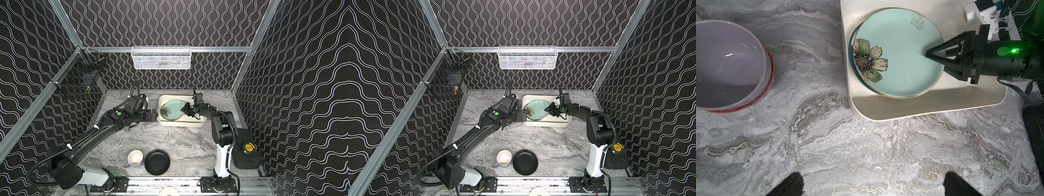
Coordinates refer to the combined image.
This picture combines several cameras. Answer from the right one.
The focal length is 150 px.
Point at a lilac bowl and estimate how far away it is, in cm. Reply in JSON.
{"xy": [713, 63], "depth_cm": 23.0}
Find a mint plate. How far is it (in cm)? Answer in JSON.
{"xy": [898, 52], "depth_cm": 33.1}
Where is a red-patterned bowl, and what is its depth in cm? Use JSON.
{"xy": [762, 92], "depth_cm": 22.1}
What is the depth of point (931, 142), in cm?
34.9
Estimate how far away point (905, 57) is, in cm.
33.1
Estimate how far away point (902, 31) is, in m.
0.341
